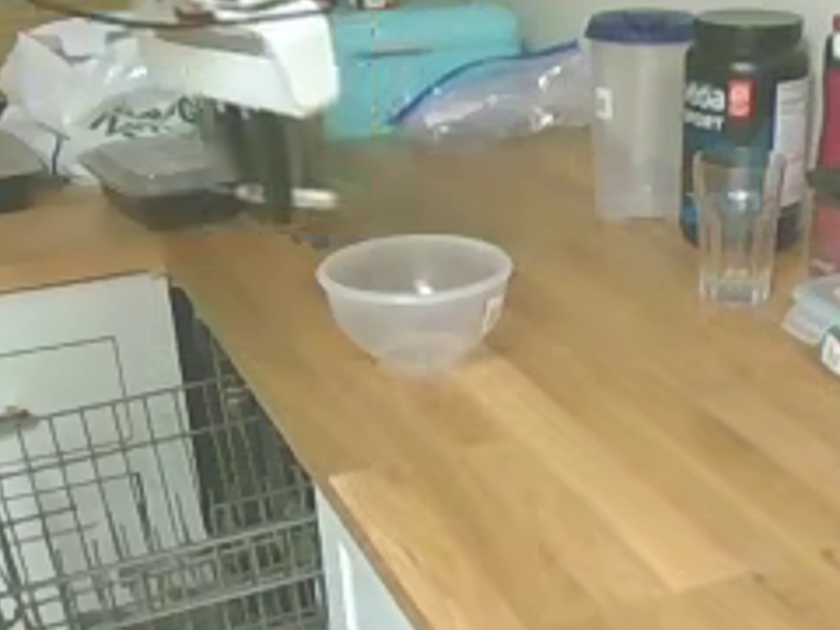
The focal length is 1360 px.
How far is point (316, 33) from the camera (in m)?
0.954
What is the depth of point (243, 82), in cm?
99.4
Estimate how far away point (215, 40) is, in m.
0.996
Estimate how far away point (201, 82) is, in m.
1.030
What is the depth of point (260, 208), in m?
1.080
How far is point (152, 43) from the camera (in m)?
1.049
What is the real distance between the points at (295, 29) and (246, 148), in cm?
13.3
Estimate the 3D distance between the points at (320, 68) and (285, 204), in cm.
14.9
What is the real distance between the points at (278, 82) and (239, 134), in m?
0.094
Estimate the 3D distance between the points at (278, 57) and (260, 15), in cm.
2.9
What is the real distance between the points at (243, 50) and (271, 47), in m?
0.038
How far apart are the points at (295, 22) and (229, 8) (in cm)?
4.9
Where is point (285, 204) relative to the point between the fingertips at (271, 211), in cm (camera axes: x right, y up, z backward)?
1.2, 0.4, 0.5
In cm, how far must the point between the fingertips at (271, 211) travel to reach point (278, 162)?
4.5
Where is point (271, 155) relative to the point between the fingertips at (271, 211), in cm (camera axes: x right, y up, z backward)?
0.9, 3.5, 3.8
